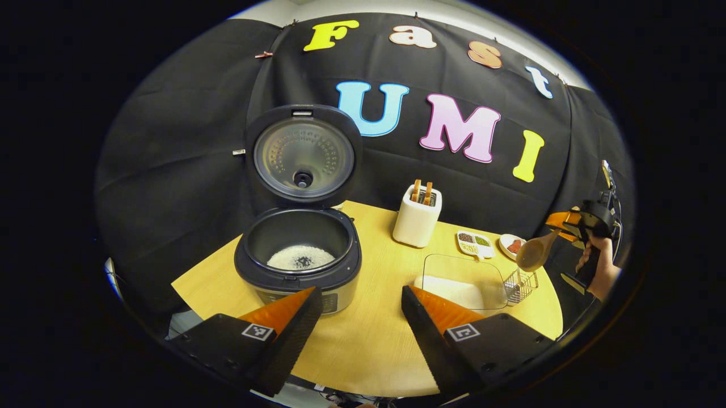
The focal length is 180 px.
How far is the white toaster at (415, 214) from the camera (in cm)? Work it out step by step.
Actual size ≈ 11.9 cm
Endpoints: (398, 210), (436, 221)
Size in the image = √((436 - 398)² + (221 - 210)²) = 40 px
Distance from the camera = focal length × actual size / size in the image = 180 × 11.9 / 40 = 53.5 cm
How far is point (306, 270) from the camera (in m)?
0.242
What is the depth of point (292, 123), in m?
0.265
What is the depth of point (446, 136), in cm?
64.9
